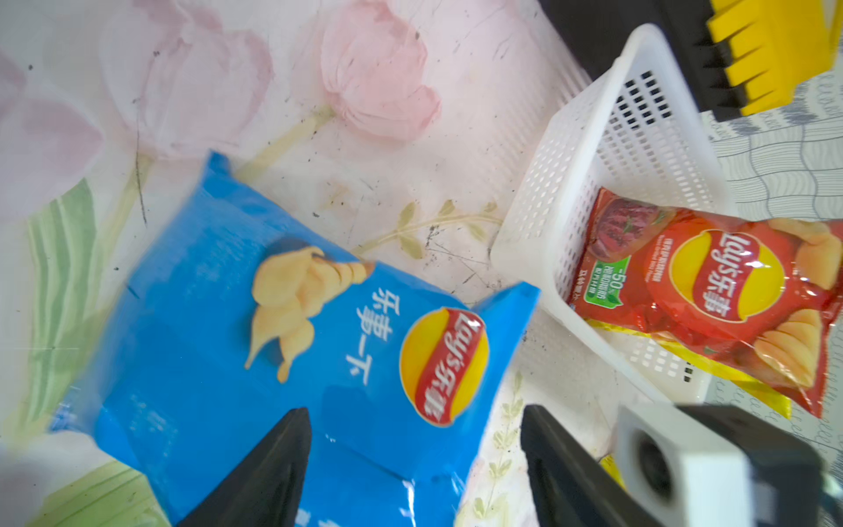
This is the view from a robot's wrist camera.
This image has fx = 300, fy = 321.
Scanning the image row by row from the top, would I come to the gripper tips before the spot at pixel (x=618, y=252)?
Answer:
No.
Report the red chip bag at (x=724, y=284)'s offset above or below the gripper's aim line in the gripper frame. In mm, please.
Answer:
Down 54 mm.
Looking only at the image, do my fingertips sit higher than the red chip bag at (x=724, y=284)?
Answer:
No.
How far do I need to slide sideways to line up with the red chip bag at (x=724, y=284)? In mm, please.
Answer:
Right 281 mm.
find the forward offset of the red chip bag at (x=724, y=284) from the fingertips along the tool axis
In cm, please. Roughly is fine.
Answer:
17 cm.
